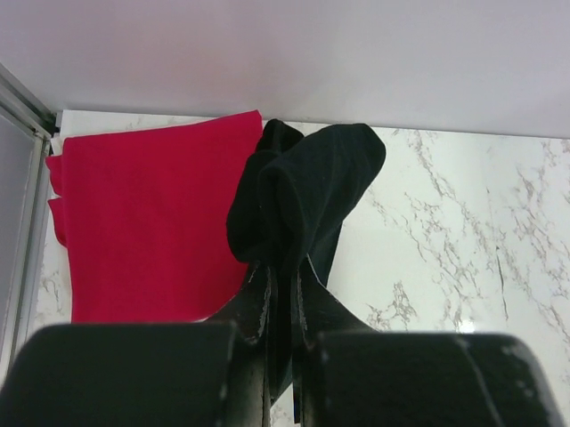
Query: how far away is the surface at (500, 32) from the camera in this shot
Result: 31.1 cm
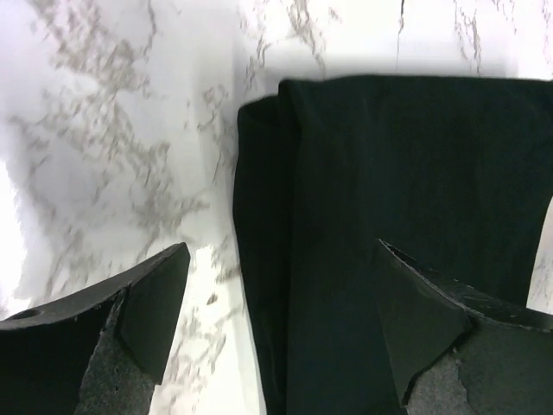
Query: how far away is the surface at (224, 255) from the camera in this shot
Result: 17.9 cm
